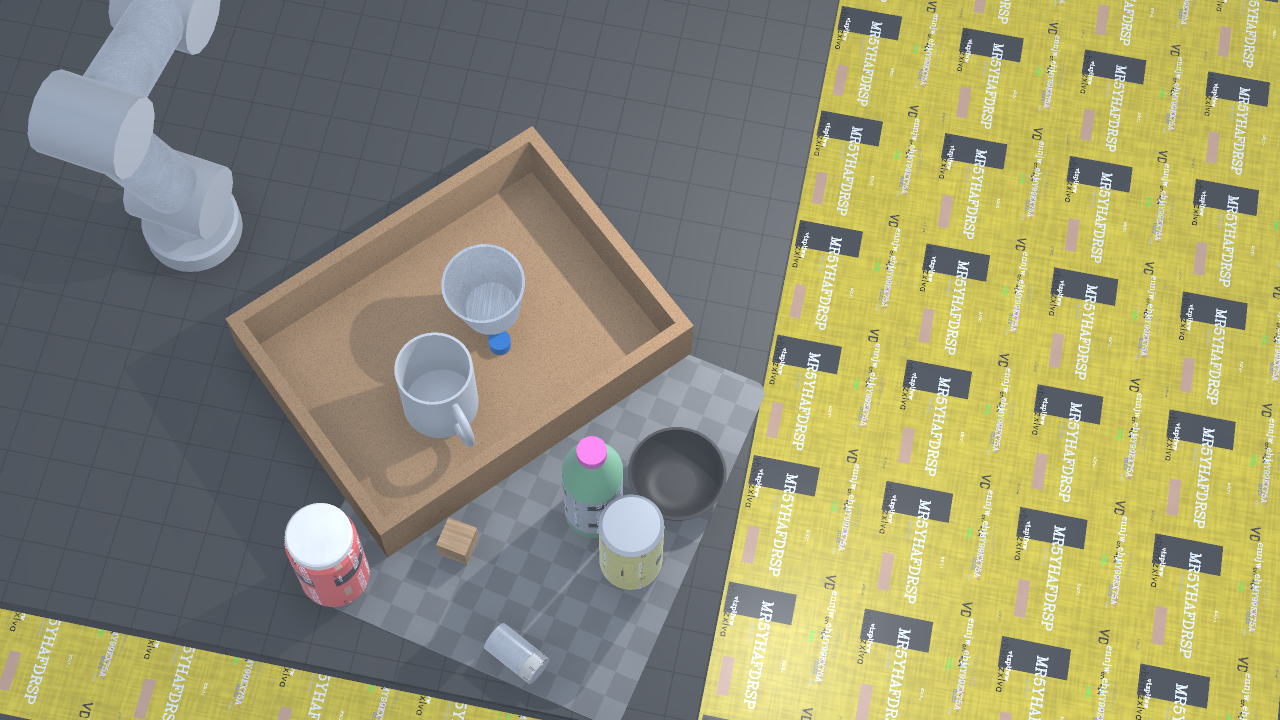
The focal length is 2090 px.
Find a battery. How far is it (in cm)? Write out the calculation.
Pixel: (516, 653)
Opposite edges: (491, 633), (540, 672)
Size in the image = √((540 - 491)² + (672 - 633)²) = 63 px
Real size ≈ 6.5 cm
Distance = focal length · real size / size in the image = 2090 · 6.5 / 63 = 215.6 cm
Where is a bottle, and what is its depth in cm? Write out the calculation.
Pixel: (590, 483)
Opposite edges: (563, 487), (622, 487)
Size in the image = 622 - 563 = 59 px
Real size ≈ 5.9 cm
Distance = focal length · real size / size in the image = 2090 · 5.9 / 59 = 209.0 cm
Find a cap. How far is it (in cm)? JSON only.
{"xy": [499, 343], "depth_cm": 228.5}
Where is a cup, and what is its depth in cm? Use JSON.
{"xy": [484, 287], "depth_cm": 230.3}
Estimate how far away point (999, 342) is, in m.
3.099
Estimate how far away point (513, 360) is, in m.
2.295
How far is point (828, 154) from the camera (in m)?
3.220
